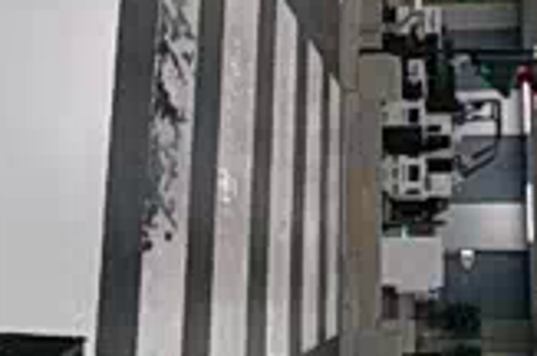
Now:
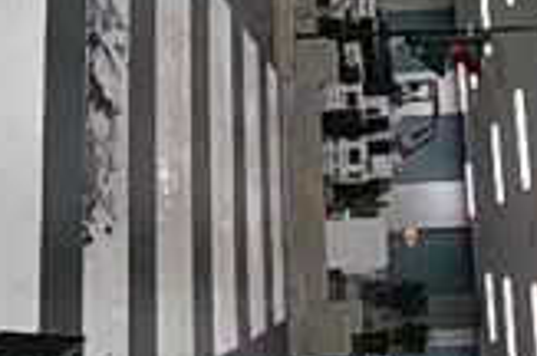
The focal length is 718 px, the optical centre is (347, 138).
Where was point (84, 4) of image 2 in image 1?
[155, 13]
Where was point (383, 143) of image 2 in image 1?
[443, 161]
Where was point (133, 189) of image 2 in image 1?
[193, 197]
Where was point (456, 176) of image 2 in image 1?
[516, 198]
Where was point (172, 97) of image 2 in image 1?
[236, 107]
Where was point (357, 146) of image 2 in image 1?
[416, 163]
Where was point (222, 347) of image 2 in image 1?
out of view
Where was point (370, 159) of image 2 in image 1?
[429, 177]
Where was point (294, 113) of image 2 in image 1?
[355, 128]
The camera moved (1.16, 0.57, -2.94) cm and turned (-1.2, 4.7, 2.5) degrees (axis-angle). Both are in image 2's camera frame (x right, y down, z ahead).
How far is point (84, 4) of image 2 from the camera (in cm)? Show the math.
Same point in image 1: (155, 13)
Lens distortion: small
Without the rotation = (155, 13) rotated by (1.2, -4.7, -2.5) degrees = (84, 4)
Disparity in x = 84 - 84 = 0 px, too small to triangulate
Depth ≈ 256.1 cm
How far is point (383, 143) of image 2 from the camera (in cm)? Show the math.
Same point in image 1: (443, 161)
Lens distortion: small
Without the rotation = (443, 161) rotated by (1.2, -4.7, -2.5) degrees = (384, 143)
Disparity in x = 384 - 383 = 1 px, too small to triangulate
Depth ≈ 1023.8 cm
